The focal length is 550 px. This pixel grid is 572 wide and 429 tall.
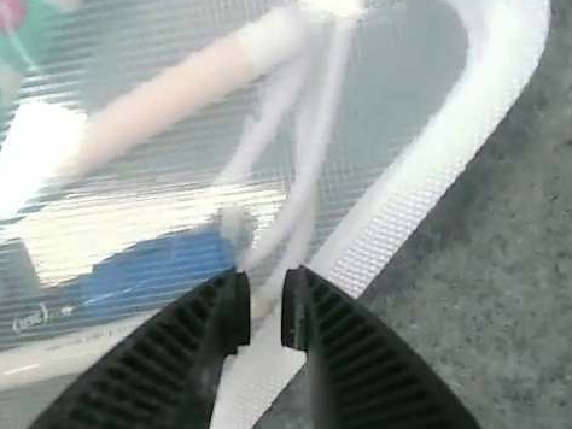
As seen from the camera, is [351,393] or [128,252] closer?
[351,393]

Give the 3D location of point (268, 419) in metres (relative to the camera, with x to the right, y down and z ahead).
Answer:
(-0.005, 0.062, 0.166)

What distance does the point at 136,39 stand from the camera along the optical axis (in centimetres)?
13.2

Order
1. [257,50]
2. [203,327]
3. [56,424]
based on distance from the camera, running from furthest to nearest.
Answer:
[257,50]
[203,327]
[56,424]

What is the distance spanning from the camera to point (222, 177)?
14.0 cm

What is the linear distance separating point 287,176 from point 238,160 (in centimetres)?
1.3

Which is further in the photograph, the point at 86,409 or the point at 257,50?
the point at 257,50

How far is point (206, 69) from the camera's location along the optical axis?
5.12 inches

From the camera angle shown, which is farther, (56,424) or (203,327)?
(203,327)

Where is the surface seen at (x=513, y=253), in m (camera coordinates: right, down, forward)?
(0.063, 0.011, 0.152)

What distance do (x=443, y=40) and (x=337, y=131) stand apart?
35 millimetres

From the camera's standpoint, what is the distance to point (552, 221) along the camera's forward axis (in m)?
0.15

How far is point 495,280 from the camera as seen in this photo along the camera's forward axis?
0.505ft

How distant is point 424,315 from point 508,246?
30 millimetres

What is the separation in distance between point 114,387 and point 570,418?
13.7 cm

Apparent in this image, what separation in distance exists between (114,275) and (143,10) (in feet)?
0.22

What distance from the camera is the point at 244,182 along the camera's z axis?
0.14m

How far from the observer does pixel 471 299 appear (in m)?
0.15

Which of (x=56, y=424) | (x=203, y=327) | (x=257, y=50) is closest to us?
(x=56, y=424)

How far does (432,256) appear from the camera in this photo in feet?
0.50

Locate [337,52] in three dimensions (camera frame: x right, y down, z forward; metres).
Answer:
(0.013, -0.042, 0.142)

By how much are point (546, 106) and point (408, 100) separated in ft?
0.12

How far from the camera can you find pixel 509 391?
0.16 m
